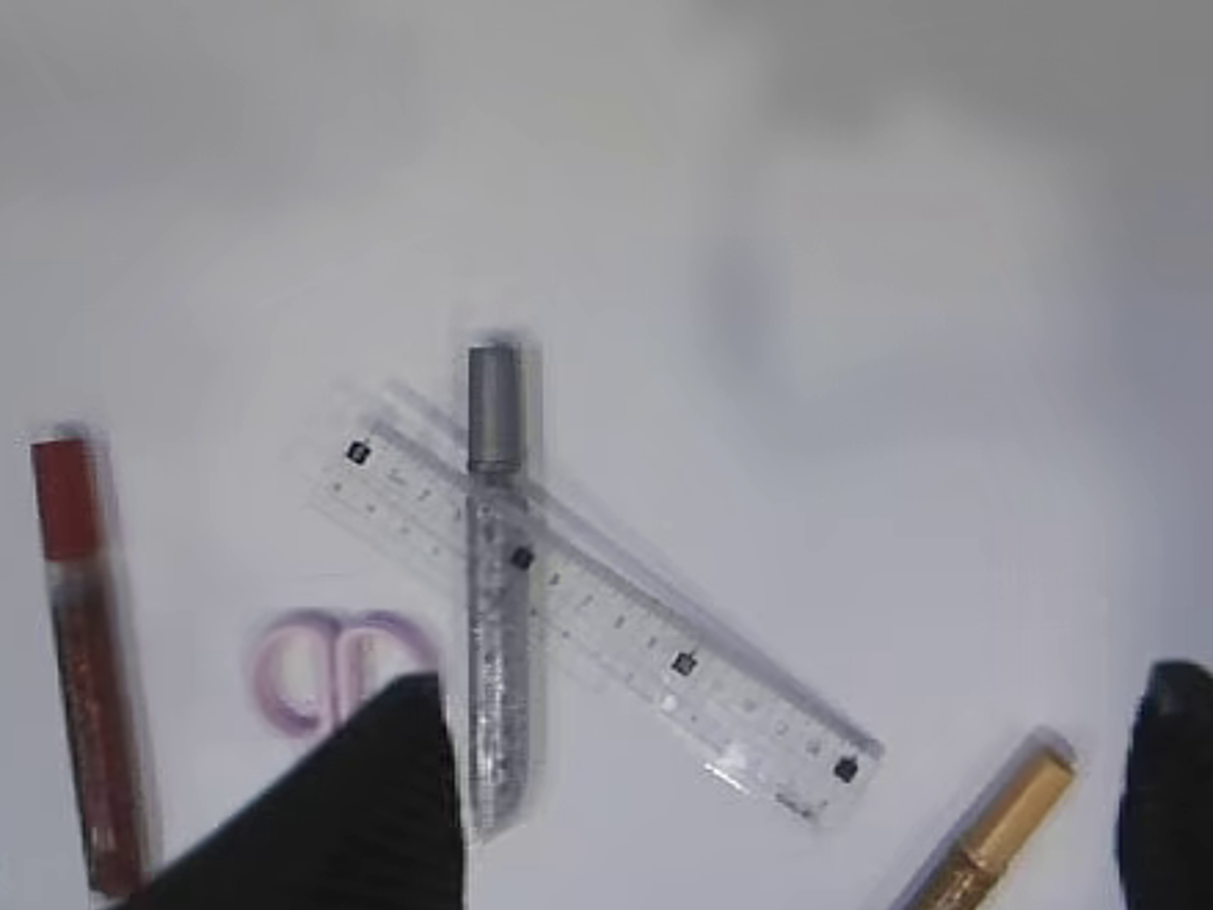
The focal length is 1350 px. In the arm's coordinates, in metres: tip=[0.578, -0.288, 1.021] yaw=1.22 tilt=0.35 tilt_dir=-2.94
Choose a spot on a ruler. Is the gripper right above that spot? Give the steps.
Ruler: at (602, 599)
Spot straight below the gripper: (939, 409)
Offset right in the image: about -0.087 m
Offset up in the image: about -0.051 m
Image right, in the arm's axes = (cos(yaw), sin(yaw)) = (cos(1.22), sin(1.22)) = (0.344, 0.939)
Image up, in the arm's axes = (-sin(yaw), cos(yaw)) = (-0.939, 0.344)
Move = offset right * image right + offset up * image up = -0.087 * (0.344, 0.939) + (-0.051) * (-0.939, 0.344) = (0.018, -0.099) m
Goal = tip + move = (0.578, -0.288) + (0.018, -0.099) = (0.596, -0.387) m
Length of the move = sqrt(0.018^2 + (-0.099)^2) = 0.101 m
Lined up (within 0.02 m)? 0.101 >= 0.02, so no
